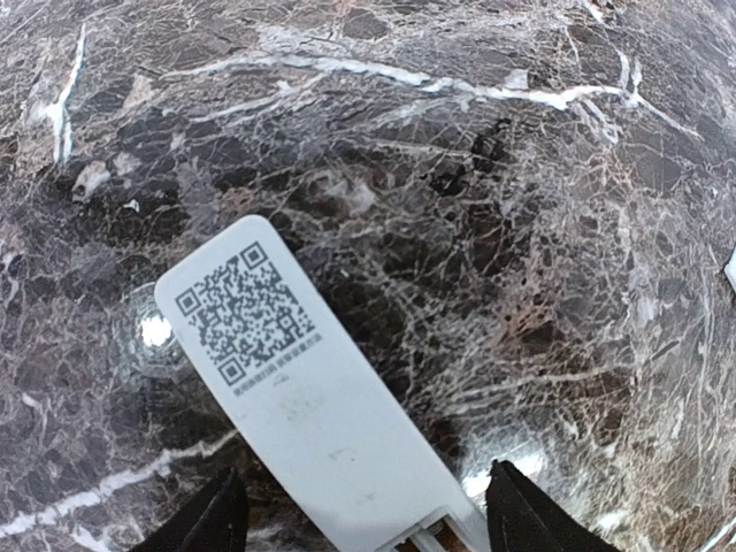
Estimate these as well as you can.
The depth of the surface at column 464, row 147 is 12.0 cm.
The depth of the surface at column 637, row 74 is 13.0 cm.
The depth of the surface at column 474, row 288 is 11.4 cm.
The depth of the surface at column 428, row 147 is 11.9 cm.
